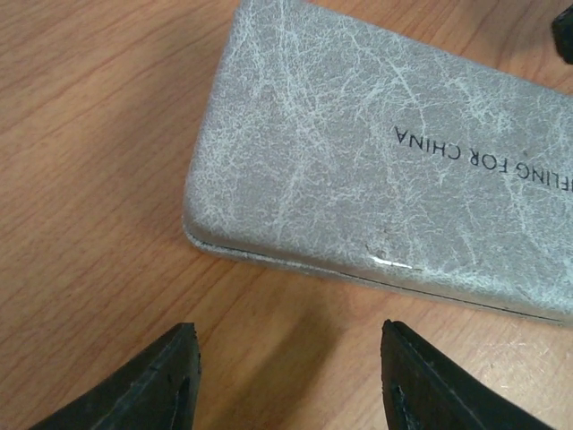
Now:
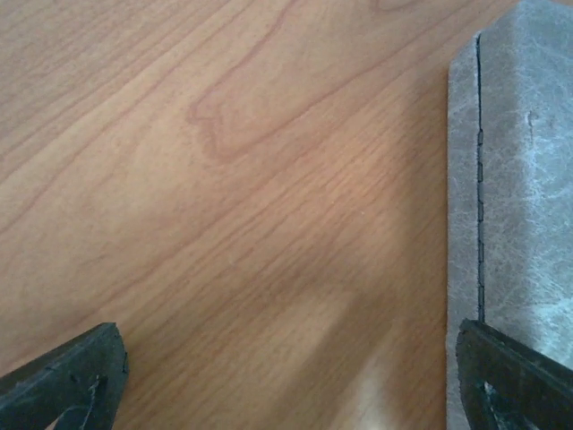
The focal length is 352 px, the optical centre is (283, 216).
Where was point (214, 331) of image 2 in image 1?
out of view
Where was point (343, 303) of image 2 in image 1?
out of view
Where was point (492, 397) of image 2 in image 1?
on the gripper
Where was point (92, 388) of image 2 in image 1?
on the gripper
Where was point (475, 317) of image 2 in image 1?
on the gripper
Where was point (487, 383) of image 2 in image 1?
on the gripper
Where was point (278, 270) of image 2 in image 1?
out of view
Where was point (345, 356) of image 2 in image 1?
out of view
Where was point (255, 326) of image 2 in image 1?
out of view
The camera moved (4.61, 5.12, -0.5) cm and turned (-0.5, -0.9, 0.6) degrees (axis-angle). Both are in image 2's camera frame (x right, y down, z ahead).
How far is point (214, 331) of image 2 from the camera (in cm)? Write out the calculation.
Same point in image 1: out of view, so can't triangulate
Depth ≈ 10.4 cm
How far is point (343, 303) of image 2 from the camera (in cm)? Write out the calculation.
Same point in image 1: out of view, so can't triangulate
Depth ≈ 11.4 cm
